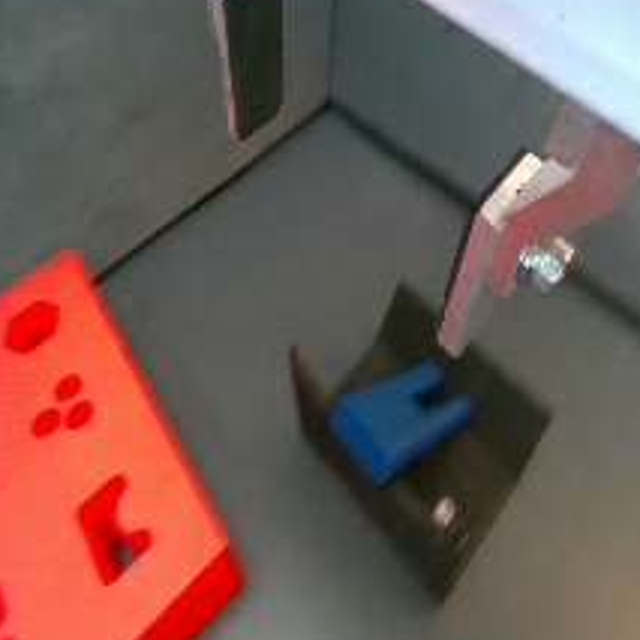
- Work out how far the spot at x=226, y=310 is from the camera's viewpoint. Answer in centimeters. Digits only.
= 39
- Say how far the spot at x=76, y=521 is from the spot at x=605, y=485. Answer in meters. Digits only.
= 0.32
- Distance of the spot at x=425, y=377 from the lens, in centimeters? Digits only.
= 31
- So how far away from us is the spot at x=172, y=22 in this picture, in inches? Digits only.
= 17
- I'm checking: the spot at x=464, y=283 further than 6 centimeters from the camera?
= Yep.
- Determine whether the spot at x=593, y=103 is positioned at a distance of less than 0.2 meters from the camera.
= Yep.
